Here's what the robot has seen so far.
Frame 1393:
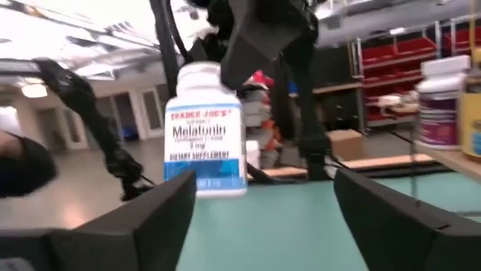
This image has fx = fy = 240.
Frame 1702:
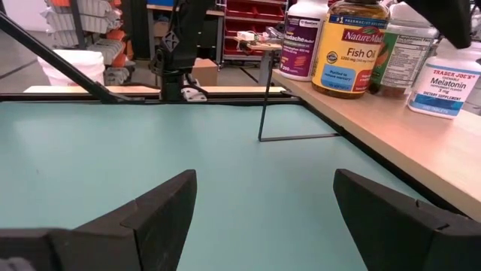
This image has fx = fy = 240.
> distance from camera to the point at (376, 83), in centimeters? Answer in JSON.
{"estimate_cm": 33.4}
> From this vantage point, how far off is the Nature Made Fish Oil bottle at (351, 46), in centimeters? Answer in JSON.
{"estimate_cm": 28.3}
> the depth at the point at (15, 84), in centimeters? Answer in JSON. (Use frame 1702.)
{"estimate_cm": 254.0}
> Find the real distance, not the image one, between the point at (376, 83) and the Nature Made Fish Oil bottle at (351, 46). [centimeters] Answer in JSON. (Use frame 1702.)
{"estimate_cm": 8.4}
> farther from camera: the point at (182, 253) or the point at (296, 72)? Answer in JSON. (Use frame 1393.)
{"estimate": "point at (296, 72)"}
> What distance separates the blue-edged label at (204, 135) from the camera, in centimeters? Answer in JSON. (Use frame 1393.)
{"estimate_cm": 13.9}
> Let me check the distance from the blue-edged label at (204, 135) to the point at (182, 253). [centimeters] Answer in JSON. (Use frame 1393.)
{"estimate_cm": 40.4}
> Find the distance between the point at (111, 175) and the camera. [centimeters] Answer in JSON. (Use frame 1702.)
{"estimate_cm": 35.3}
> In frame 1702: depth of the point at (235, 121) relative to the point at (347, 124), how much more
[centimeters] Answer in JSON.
{"estimate_cm": 30.1}
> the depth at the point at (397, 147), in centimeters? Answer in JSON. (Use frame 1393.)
{"estimate_cm": 301.8}
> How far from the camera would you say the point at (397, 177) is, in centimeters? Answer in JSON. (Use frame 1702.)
{"estimate_cm": 42.8}
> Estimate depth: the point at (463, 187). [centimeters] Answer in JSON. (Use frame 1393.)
{"estimate_cm": 51.1}
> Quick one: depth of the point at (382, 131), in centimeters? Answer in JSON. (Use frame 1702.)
{"estimate_cm": 23.5}
